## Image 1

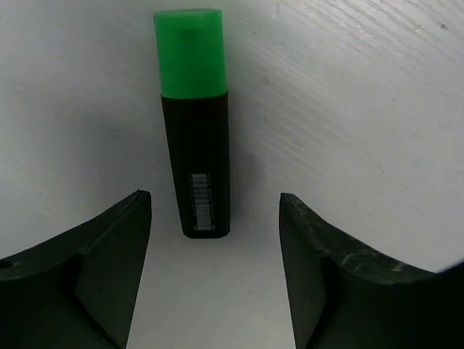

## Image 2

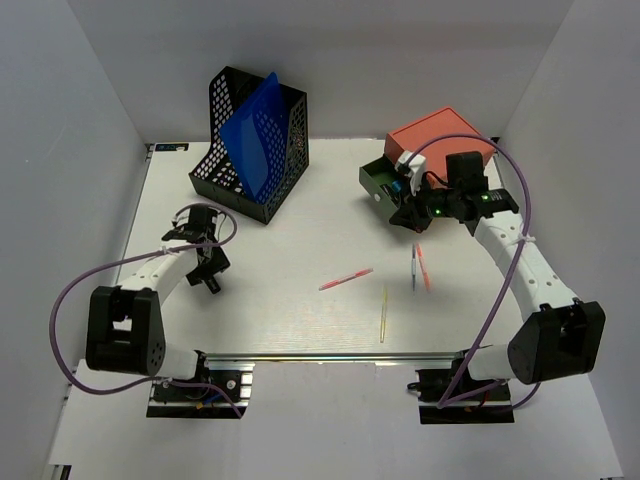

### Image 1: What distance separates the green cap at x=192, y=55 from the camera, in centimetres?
Estimated at 14.0 cm.

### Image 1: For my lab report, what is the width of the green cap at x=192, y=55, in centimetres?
Just about 2.6 cm.

